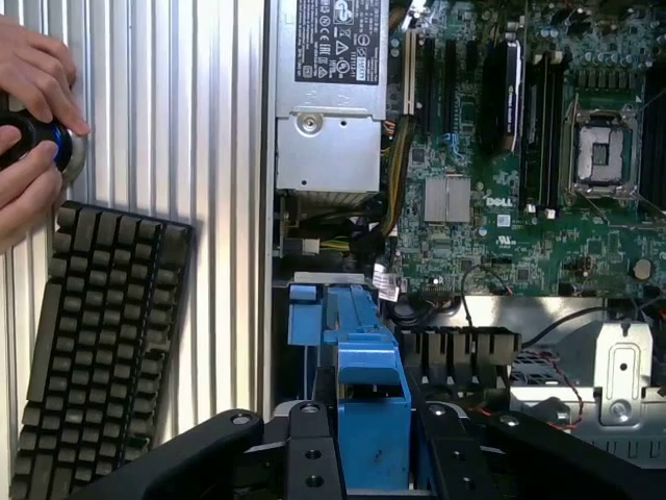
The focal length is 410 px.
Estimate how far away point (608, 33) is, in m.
0.398
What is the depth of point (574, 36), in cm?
39.9
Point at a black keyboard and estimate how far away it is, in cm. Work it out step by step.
Location: (119, 263)
Opposite edges: (34, 349), (163, 372)
Size in pixels = √((163 − 34)² + (372 − 349)²) = 131 px
True size ≈ 12.1 cm
Distance from the camera = focal length × true size / size in pixels = 410 × 12.1 / 131 = 37.9 cm
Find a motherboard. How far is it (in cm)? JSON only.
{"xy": [535, 181], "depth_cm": 38.1}
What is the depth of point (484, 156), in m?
0.402
